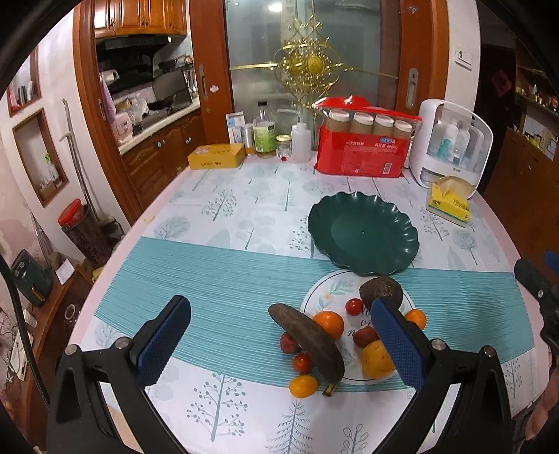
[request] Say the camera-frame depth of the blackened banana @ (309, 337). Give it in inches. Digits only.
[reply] 9.3
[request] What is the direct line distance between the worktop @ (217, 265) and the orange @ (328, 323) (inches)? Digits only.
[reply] 8.9
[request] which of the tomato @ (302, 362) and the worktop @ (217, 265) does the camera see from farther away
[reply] worktop
